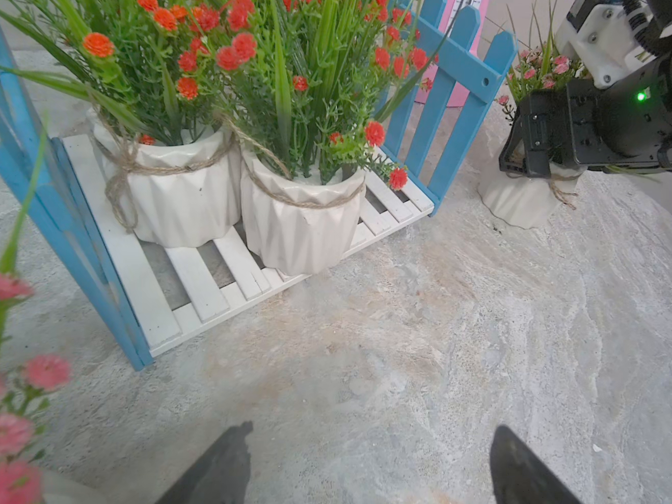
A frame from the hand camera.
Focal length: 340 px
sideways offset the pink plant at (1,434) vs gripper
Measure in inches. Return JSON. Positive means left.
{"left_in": 3.1}
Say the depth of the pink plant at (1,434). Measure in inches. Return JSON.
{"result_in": 2.8}
